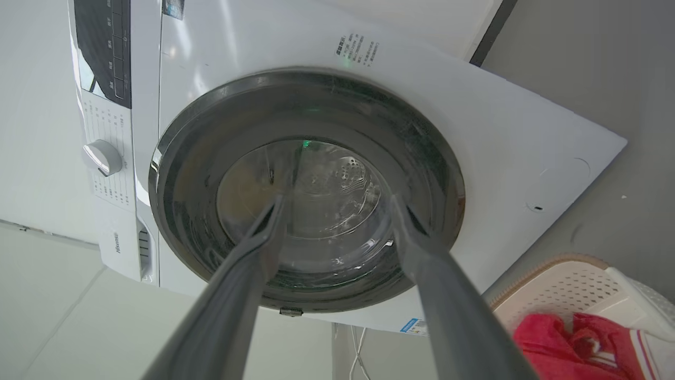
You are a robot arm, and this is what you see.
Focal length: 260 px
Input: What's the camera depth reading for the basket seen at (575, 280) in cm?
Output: approximately 36.9 centimeters
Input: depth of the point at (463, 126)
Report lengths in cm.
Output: approximately 38.2 centimeters
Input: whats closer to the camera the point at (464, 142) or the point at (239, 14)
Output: the point at (239, 14)
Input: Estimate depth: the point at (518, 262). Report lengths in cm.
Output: approximately 55.4 centimeters
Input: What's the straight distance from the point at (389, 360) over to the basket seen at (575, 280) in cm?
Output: approximately 74.0 centimeters
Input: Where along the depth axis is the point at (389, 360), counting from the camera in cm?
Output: approximately 91.0 centimeters
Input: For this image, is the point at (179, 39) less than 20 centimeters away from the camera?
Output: no
